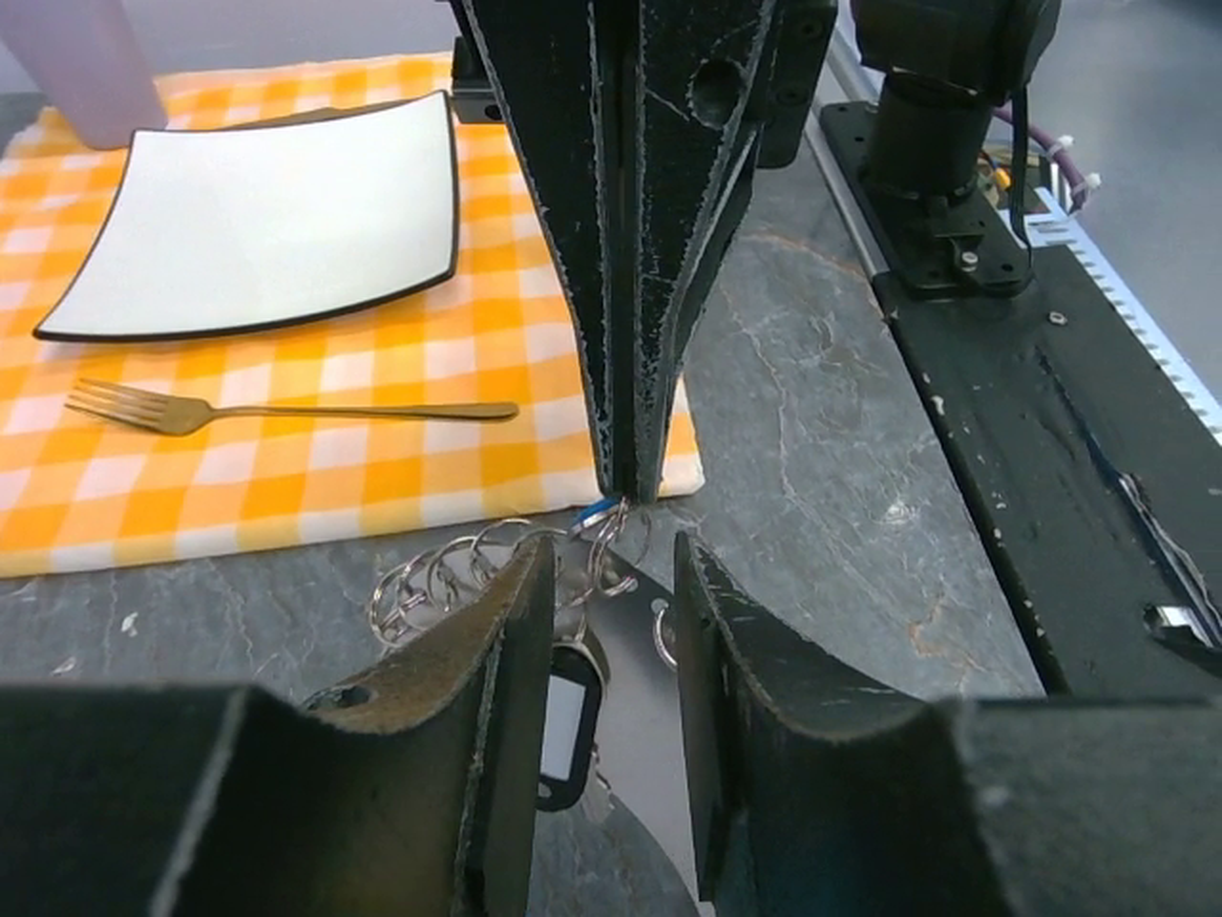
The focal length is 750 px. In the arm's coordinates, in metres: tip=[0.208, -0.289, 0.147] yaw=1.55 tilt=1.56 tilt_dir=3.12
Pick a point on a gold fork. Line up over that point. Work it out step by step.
Gold fork: at (172, 415)
Going straight down, the gripper lands at: (655, 767)
Error right in the image ≈ -0.228 m
Error up in the image ≈ 0.165 m
Image right, in the arm's axes = (cos(yaw), sin(yaw)) = (cos(1.55), sin(1.55)) = (0.021, 1.000)
Image up, in the arm's axes = (-sin(yaw), cos(yaw)) = (-1.000, 0.021)
Move = error right × image right + error up × image up = -0.228 × (0.021, 1.000) + 0.165 × (-1.000, 0.021) = (-0.170, -0.225) m
New position = tip + move = (0.208, -0.289) + (-0.170, -0.225) = (0.038, -0.514) m
Distance to move = √((-0.170)² + (-0.225)²) = 0.282 m
Lined up already (within 0.02 m)? 0.282 ≥ 0.02, so no
